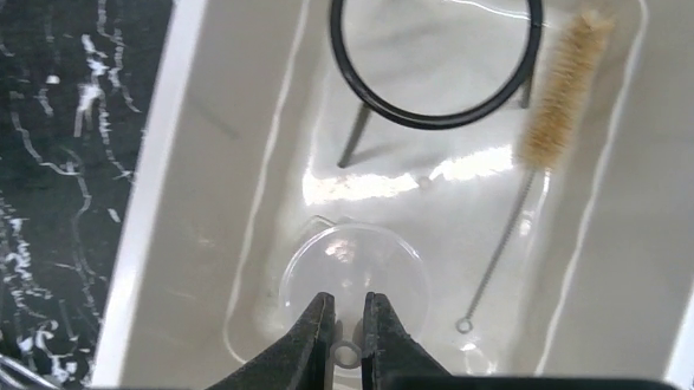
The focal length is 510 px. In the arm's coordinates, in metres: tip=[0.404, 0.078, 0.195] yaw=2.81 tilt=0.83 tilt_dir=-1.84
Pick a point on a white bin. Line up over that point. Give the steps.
White bin: pixel (607, 286)
Going straight down, the gripper lands at: (380, 259)
Gap right in the image ≈ 0.113 m
Gap up in the image ≈ -0.008 m
Image right, in the arm's axes = (cos(yaw), sin(yaw)) = (cos(2.81), sin(2.81)) = (-0.946, 0.326)
Image up, in the arm's axes = (-sin(yaw), cos(yaw)) = (-0.326, -0.946)
Move = gap right × image right + gap up × image up = 0.113 × (-0.946, 0.326) + (-0.008) × (-0.326, -0.946) = (-0.104, 0.044) m
Goal = tip + move = (0.404, 0.078) + (-0.104, 0.044) = (0.300, 0.122) m
Length of the move = √((-0.104)² + 0.044²) = 0.113 m
Lined up before moving (within 0.02 m)? 0.113 ≥ 0.02, so no
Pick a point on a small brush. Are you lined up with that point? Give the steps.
Small brush: pixel (547, 138)
Going straight down, the gripper lands at: (380, 259)
Gap right in the image ≈ 0.102 m
Gap up in the image ≈ 0.074 m
Image right, in the arm's axes = (cos(yaw), sin(yaw)) = (cos(2.81), sin(2.81)) = (-0.946, 0.326)
Image up, in the arm's axes = (-sin(yaw), cos(yaw)) = (-0.326, -0.946)
Move = gap right × image right + gap up × image up = 0.102 × (-0.946, 0.326) + 0.074 × (-0.326, -0.946) = (-0.121, -0.037) m
Goal = tip + move = (0.404, 0.078) + (-0.121, -0.037) = (0.283, 0.041) m
Length of the move = √((-0.121)² + (-0.037)²) = 0.127 m
Lined up (within 0.02 m)? 0.127 ≥ 0.02, so no
